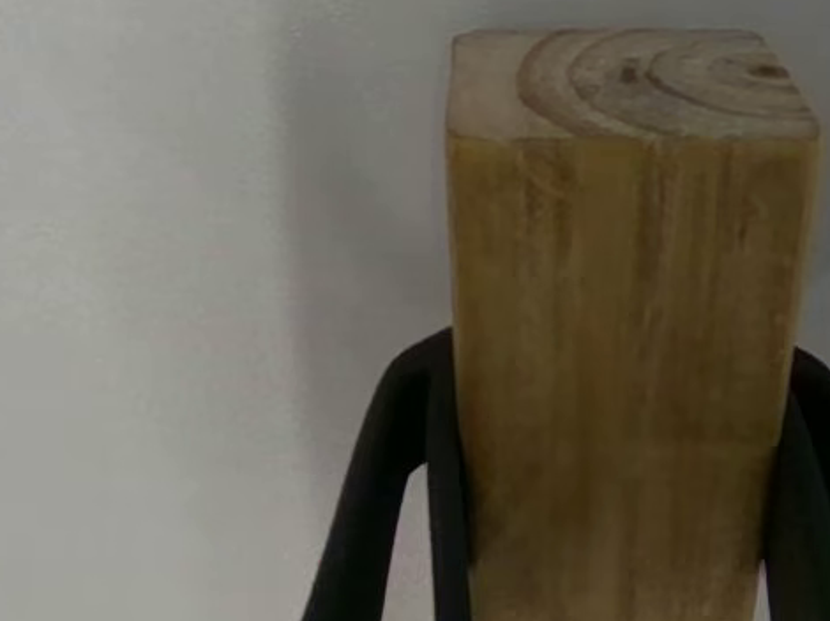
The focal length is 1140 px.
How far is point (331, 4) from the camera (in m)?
0.113
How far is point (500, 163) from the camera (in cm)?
8.6
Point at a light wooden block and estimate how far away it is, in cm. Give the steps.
Location: (620, 351)
Edges: (454, 356), (792, 356)
Span in pixels = 792 - 454 = 338 px
True span ~ 2.8 cm
Depth = focal length * true span / span in pixels = 1140 * 2.8 / 338 = 9.4 cm
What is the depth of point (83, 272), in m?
0.129
